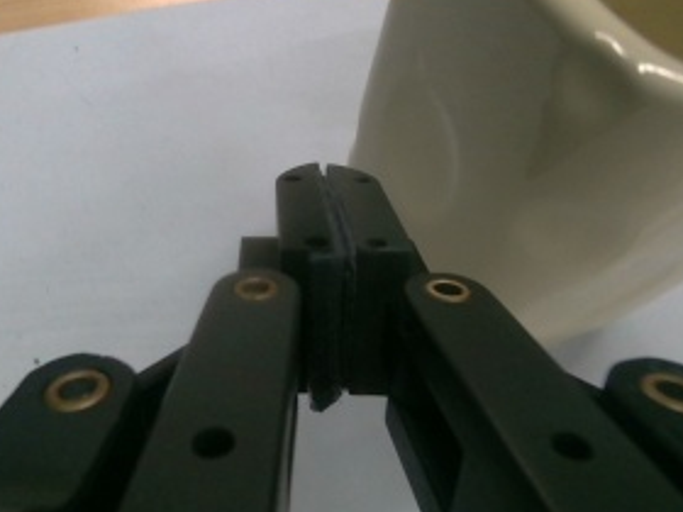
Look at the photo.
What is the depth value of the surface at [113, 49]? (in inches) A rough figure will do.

8 inches.

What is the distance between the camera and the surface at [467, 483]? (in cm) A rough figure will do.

7 centimetres.

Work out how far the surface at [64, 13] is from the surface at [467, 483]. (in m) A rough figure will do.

0.25 metres.

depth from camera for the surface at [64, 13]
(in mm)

221 millimetres.

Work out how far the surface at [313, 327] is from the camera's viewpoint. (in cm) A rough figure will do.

9 centimetres.

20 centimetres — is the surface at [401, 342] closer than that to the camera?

Yes.

